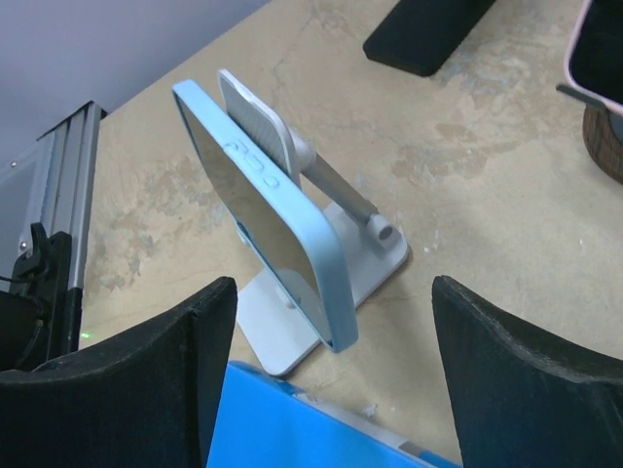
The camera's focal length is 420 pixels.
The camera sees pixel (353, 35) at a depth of 34.9 centimetres.
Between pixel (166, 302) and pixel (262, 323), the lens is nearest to pixel (262, 323).
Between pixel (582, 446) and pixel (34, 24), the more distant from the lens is pixel (34, 24).
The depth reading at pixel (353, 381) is 22.3 centimetres.
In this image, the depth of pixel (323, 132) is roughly 31.7 centimetres.
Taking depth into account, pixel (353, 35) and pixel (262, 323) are 24.5 centimetres apart.
